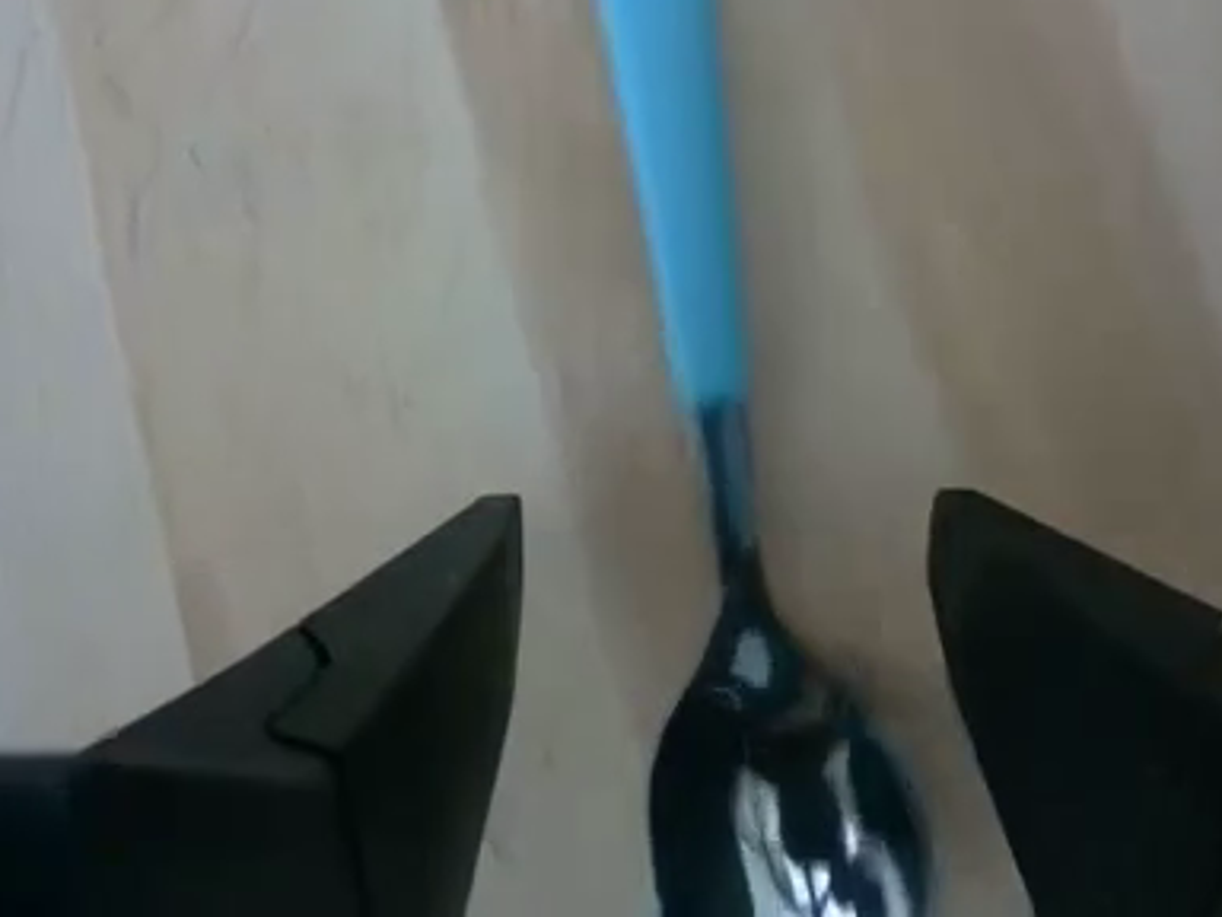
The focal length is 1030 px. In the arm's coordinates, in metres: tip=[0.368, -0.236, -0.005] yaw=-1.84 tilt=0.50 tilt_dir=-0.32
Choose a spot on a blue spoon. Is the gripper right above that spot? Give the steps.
Blue spoon: at (787, 791)
Going straight down, the gripper lands at: (725, 533)
Offset right in the picture ≈ 0.006 m
Offset up in the picture ≈ -0.025 m
Picture right, in the arm's axes = (cos(yaw), sin(yaw)) = (cos(-1.84), sin(-1.84)) = (-0.266, -0.964)
Picture up, in the arm's axes = (-sin(yaw), cos(yaw)) = (0.964, -0.266)
Move = offset right × picture right + offset up × picture up = 0.006 × (-0.266, -0.964) + (-0.025) × (0.964, -0.266) = (-0.026, 0.001) m
New position = tip + move = (0.368, -0.236) + (-0.026, 0.001) = (0.342, -0.235) m
Length of the move = √((-0.026)² + 0.001²) = 0.026 m
Lined up (within 0.02 m)? 0.026 ≥ 0.02, so no
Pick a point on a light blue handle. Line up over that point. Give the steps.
Light blue handle: at (644, 90)
Going straight down, the gripper lands at: (725, 533)
Offset right in the picture ≈ -0.008 m
Offset up in the picture ≈ 0.050 m
Picture right, in the arm's axes = (cos(yaw), sin(yaw)) = (cos(-1.84), sin(-1.84)) = (-0.266, -0.964)
Picture up, in the arm's axes = (-sin(yaw), cos(yaw)) = (0.964, -0.266)
Move = offset right × picture right + offset up × picture up = -0.008 × (-0.266, -0.964) + 0.050 × (0.964, -0.266) = (0.050, -0.006) m
New position = tip + move = (0.368, -0.236) + (0.050, -0.006) = (0.418, -0.242) m
Length of the move = √(0.050² + (-0.006)²) = 0.050 m
Lined up before the move (within 0.02 m)? 0.050 ≥ 0.02, so no
